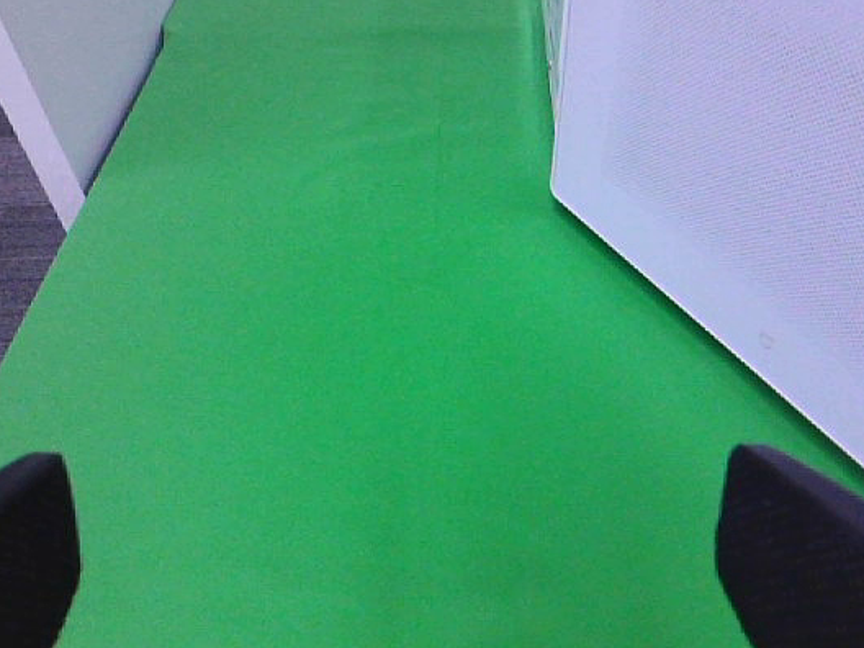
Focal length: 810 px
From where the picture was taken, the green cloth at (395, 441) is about 429 mm away.
